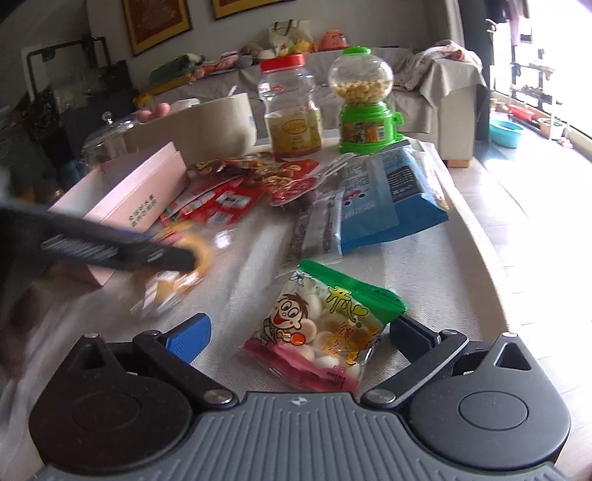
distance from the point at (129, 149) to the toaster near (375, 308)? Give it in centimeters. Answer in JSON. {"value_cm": null}
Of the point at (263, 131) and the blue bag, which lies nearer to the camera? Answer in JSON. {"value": "blue bag"}
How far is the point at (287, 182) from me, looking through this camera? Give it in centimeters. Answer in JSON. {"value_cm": 28.1}
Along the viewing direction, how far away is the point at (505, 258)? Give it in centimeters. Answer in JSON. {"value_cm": 80.7}
